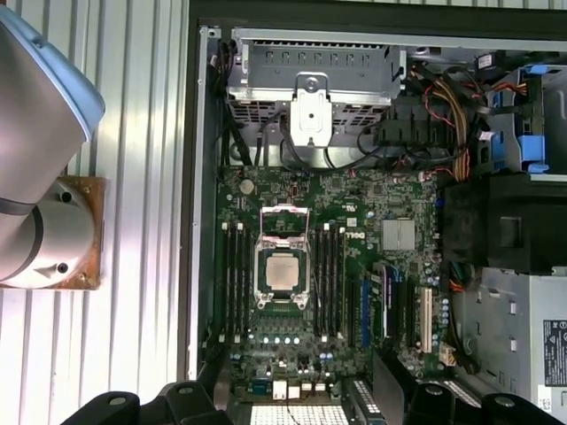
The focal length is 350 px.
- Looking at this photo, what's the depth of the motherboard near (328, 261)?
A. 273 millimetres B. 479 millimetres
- B.
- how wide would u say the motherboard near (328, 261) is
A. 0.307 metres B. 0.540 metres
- A.
